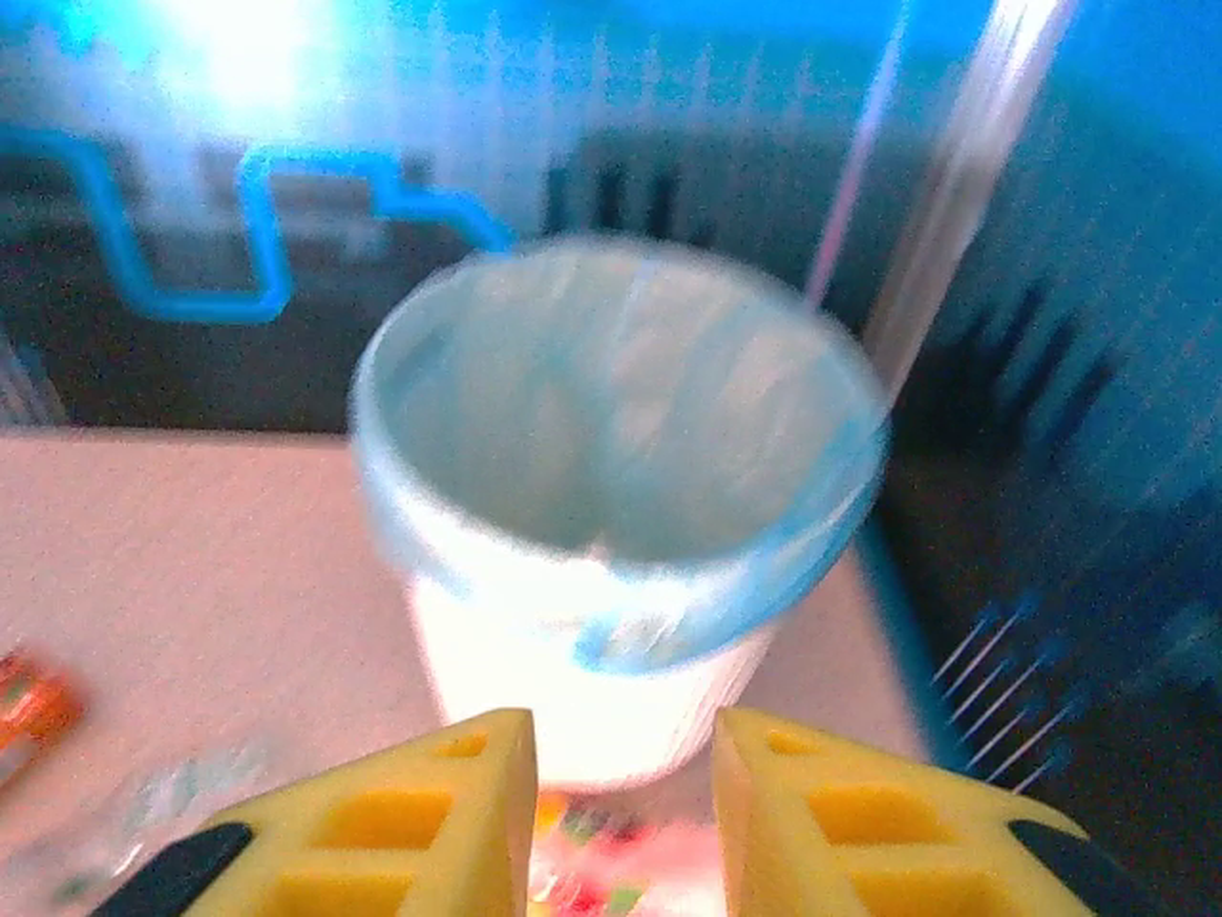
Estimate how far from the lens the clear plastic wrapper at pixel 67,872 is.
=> 43.0 centimetres
